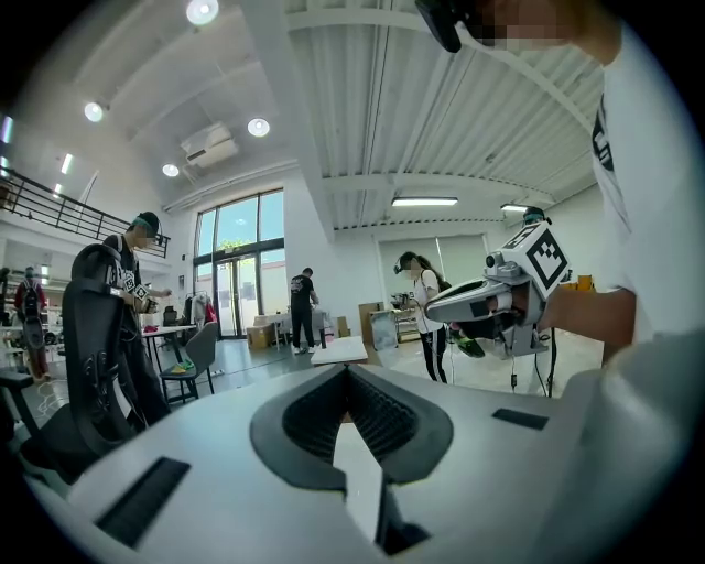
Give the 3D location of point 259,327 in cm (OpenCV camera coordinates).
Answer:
(-200.8, 99.3, 337.7)

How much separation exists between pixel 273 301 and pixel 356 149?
3993 mm

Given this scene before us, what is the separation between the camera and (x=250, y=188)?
4.149m

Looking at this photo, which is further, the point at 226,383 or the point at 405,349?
the point at 405,349

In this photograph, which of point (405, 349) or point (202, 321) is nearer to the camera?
point (405, 349)

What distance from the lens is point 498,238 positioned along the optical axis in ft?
13.379

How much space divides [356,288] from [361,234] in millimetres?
1357

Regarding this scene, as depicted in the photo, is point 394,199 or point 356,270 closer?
point 394,199

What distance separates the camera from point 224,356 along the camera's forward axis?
2.636 metres

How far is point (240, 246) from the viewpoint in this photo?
433.8cm

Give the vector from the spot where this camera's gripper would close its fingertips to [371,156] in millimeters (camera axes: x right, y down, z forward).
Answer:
(269, -1634, 1662)

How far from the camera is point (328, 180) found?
2.086 m

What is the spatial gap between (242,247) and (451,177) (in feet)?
17.212

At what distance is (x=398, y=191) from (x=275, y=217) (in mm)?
3540

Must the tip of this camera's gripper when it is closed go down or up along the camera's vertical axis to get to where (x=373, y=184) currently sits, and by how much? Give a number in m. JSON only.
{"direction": "up", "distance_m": 1.425}

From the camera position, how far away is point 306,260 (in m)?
3.981

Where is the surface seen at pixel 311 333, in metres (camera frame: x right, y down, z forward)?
(-0.703, 0.918, 2.932)

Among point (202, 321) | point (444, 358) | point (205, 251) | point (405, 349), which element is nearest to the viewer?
point (444, 358)

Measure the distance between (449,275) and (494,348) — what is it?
2.329 m

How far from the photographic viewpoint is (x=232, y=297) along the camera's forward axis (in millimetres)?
4273

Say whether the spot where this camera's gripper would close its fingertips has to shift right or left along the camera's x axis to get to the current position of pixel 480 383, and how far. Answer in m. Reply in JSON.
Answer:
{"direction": "right", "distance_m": 1.432}

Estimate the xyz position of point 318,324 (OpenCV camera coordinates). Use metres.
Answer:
(-0.609, 0.819, 3.212)

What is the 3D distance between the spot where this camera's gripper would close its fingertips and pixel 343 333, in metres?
3.898

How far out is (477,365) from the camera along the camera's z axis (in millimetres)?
1788

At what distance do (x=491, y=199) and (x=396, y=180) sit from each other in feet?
9.248

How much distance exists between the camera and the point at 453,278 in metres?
4.019

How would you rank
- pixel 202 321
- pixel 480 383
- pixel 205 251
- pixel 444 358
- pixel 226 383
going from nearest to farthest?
pixel 480 383, pixel 226 383, pixel 444 358, pixel 202 321, pixel 205 251
